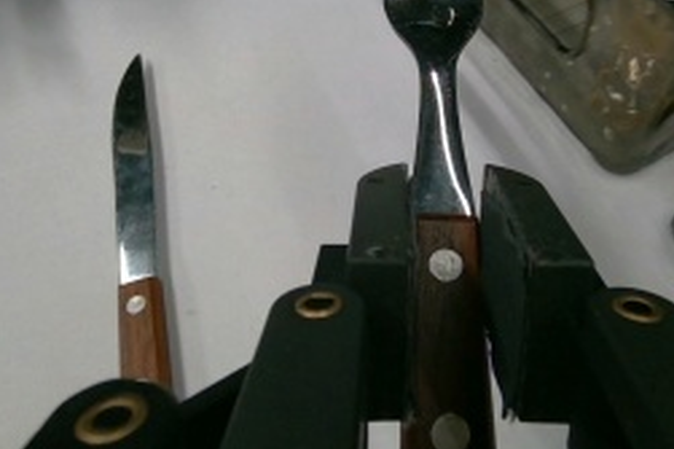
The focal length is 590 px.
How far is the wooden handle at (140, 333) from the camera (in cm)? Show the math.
True span ≈ 1.4 cm
Opposite edges: (119, 335), (165, 332)
Apparent span = sqrt((165 - 119)^2 + (335 - 332)^2) = 46 px
Distance from the camera = focal length * true span / apparent span = 590 * 1.4 / 46 = 18.0 cm
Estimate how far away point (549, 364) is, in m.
0.071
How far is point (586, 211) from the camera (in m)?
0.203
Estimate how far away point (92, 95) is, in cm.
24.8
